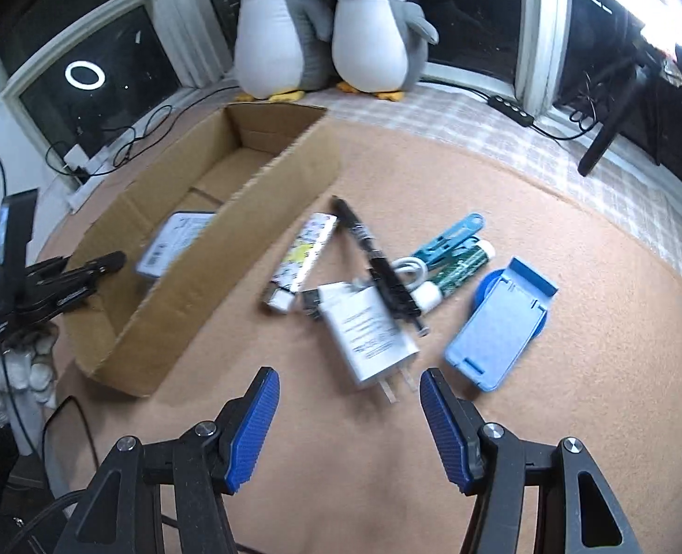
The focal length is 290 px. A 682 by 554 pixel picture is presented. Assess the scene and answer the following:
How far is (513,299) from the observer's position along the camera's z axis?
0.481 feet

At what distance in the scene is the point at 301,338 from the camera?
180mm

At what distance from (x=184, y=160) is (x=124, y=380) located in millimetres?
236

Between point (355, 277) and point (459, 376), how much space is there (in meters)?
0.093

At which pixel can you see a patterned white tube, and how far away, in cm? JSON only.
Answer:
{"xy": [305, 254], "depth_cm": 20.1}

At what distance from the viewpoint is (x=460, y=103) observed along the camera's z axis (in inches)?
12.03

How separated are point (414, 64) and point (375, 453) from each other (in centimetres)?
40.5

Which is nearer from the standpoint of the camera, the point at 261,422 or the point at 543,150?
the point at 261,422

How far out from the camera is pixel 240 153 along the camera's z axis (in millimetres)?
304

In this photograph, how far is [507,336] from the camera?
138mm

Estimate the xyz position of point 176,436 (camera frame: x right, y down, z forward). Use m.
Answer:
(-0.118, 0.110, 0.157)

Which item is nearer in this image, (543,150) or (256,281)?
(256,281)

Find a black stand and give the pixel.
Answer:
(608,129)

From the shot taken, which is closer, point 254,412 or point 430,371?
point 254,412

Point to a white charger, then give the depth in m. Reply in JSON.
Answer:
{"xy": [371, 342], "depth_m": 0.146}

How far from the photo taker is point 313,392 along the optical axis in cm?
16.1

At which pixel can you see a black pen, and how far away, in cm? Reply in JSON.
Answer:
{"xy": [374, 264], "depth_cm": 16.8}

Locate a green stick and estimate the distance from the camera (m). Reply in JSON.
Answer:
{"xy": [459, 268], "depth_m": 0.169}

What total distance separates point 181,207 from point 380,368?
27.0cm

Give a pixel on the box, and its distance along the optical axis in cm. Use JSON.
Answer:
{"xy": [235, 235], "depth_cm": 18.0}

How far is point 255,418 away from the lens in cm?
8.2

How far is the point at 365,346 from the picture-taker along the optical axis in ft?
0.478

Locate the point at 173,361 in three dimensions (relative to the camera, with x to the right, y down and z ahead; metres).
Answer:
(-0.125, 0.060, 0.180)
